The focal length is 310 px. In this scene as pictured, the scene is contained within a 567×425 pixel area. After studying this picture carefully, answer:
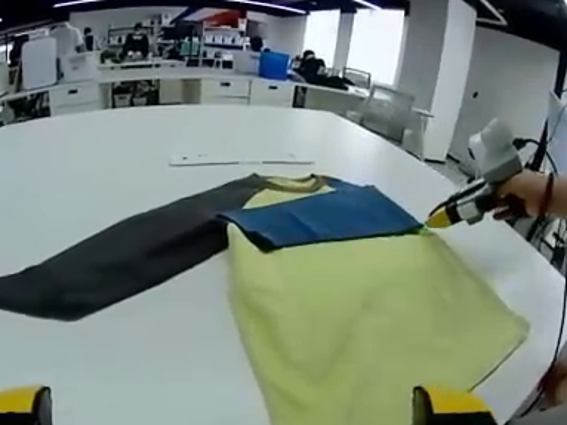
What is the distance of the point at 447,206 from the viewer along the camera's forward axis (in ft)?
1.383

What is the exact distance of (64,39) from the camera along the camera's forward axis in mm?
1704

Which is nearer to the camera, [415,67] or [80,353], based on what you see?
[80,353]

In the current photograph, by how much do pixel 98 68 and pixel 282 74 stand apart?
1526 millimetres

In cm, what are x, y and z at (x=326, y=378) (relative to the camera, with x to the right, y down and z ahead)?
(3.8, 12.8, 22.1)

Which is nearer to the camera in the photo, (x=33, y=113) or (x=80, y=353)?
(x=80, y=353)

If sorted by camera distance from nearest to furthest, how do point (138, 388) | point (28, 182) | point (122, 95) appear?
1. point (138, 388)
2. point (28, 182)
3. point (122, 95)

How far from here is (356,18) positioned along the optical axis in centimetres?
522.2

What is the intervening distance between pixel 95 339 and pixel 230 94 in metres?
2.446

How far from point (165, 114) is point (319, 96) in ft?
8.460

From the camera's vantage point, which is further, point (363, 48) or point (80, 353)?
point (363, 48)

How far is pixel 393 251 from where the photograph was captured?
0.406m

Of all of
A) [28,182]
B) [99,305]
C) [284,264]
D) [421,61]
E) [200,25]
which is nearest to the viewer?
[99,305]

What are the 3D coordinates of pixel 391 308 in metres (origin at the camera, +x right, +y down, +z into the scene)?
(0.118, 0.097, 0.308)

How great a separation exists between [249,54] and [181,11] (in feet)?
13.464

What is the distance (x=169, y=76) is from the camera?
86.35 inches

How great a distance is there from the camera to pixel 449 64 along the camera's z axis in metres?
3.548

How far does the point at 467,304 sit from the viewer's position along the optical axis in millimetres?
337

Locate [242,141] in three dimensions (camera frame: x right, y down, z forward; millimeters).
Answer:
(-92, -166, 712)

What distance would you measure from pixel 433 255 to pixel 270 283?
0.853 ft

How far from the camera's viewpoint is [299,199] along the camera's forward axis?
0.472 metres

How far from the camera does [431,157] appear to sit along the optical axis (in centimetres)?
421.0

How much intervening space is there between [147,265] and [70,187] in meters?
0.268
